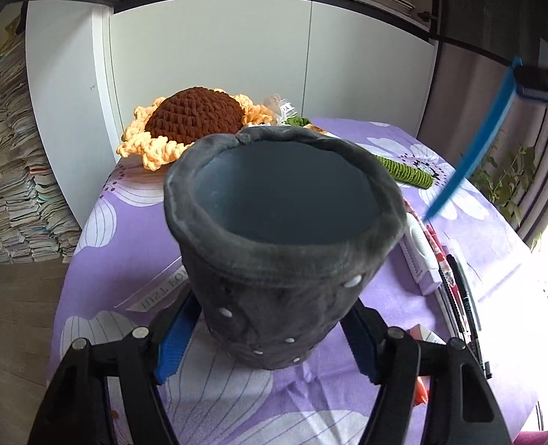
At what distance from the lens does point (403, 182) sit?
277 millimetres

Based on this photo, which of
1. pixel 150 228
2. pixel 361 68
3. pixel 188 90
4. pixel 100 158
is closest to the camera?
pixel 150 228

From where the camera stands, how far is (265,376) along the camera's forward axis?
0.11m

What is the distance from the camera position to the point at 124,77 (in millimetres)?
410

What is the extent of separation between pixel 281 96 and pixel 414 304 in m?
0.61

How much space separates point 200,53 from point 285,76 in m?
0.24

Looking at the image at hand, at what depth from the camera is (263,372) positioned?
111 mm

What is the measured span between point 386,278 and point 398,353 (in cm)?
11.2

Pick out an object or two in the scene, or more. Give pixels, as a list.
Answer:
- clear ribbon [157, 289]

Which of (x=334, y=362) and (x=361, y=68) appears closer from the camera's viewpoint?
(x=334, y=362)

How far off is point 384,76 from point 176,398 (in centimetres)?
87.7

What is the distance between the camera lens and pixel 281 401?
0.10 metres

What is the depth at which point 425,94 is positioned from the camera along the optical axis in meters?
0.66

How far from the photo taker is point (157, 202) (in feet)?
0.71

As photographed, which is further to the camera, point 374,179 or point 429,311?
point 429,311

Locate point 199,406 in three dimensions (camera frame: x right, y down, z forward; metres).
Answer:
(-0.040, 0.100, 0.091)

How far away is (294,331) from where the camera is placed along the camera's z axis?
0.230 feet

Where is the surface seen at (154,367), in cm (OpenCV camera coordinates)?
(-4.1, 5.0, 6.0)
